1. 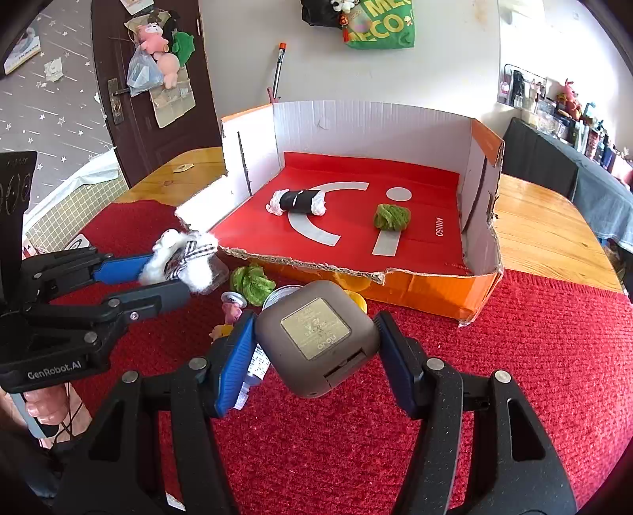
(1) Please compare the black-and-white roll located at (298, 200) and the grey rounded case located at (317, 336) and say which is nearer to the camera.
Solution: the grey rounded case
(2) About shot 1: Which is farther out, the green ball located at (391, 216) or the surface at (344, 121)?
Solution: the surface at (344, 121)
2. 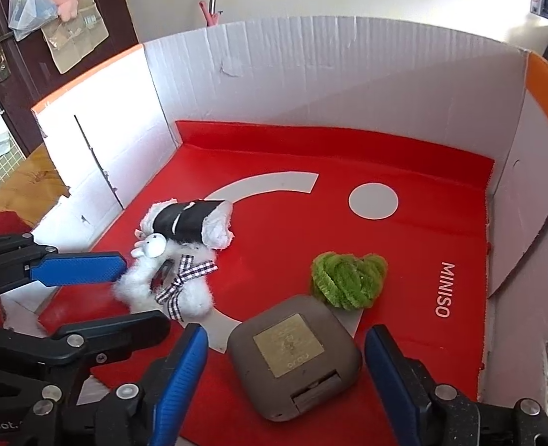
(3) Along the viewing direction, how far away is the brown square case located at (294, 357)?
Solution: 112 mm
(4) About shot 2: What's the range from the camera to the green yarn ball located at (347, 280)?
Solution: 130 mm
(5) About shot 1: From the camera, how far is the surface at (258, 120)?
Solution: 290 mm
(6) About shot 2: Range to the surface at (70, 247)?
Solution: 195 mm
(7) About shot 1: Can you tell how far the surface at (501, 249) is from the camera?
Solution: 212 mm
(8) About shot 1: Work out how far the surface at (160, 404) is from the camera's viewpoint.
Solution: 59 mm
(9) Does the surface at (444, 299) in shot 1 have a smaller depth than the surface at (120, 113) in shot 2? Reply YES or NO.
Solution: YES
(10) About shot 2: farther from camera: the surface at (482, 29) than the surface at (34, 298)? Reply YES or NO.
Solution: YES
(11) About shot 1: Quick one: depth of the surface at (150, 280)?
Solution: 138 mm
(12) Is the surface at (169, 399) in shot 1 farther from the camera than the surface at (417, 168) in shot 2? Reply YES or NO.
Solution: NO
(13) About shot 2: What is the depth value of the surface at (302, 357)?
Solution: 111 mm
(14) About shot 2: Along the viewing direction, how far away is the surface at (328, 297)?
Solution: 130 mm
